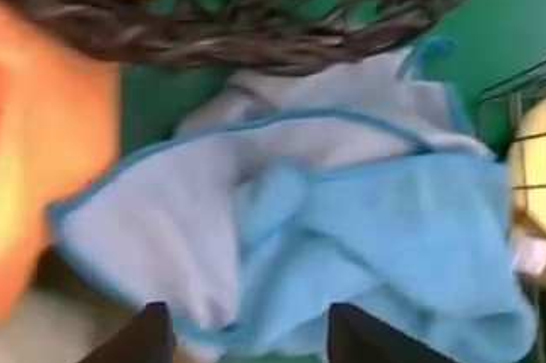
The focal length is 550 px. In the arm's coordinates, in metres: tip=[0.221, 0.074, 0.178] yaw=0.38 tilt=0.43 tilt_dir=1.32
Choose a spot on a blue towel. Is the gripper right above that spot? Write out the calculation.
Blue towel: at (353, 245)
Spot straight below the gripper: (149, 283)
Offset right in the image ≈ 0.110 m
Offset up in the image ≈ 0.014 m
Image right, in the arm's axes = (cos(yaw), sin(yaw)) = (cos(0.38), sin(0.38)) = (0.929, 0.371)
Image up, in the arm's axes = (-sin(yaw), cos(yaw)) = (-0.371, 0.929)
Move = offset right × image right + offset up × image up = 0.110 × (0.929, 0.371) + 0.014 × (-0.371, 0.929) = (0.097, 0.054) m
New position = tip + move = (0.221, 0.074) + (0.097, 0.054) = (0.318, 0.128) m
Length of the move = √(0.097² + 0.054²) = 0.111 m
Lined up (within 0.02 m)? 0.111 ≥ 0.02, so no
